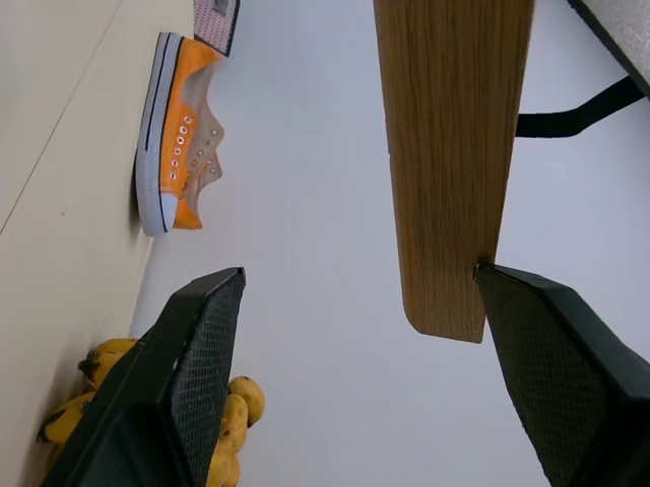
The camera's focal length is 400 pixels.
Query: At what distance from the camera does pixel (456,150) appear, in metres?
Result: 0.094
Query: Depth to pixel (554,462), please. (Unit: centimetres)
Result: 6.9
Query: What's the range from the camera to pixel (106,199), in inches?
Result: 15.1
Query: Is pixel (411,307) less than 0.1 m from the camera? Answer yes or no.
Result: No.
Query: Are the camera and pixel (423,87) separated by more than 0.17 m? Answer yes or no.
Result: No.
